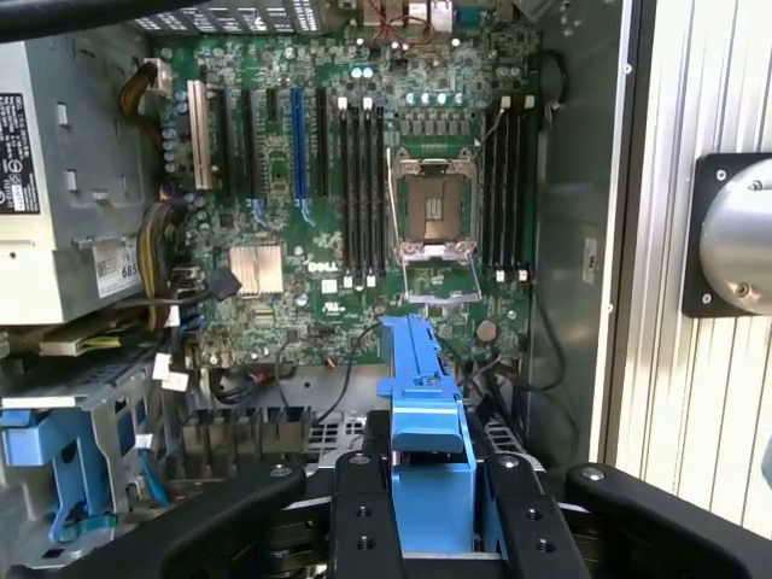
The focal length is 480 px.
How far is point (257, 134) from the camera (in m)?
0.405
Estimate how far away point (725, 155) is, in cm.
44.7
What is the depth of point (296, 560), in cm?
9.9
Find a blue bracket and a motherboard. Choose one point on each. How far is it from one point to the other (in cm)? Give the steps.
Blue bracket: pixel (422, 410), depth ≈ 12.2 cm
Motherboard: pixel (361, 181), depth ≈ 41.7 cm
Gap across the image ≈ 13.3 cm
Depth gap = 41.7 - 12.2 = 29.5 cm
Total distance = √(gap across the image² + depth gap²) = √(13.3² + 29.5²) = 32.4 cm
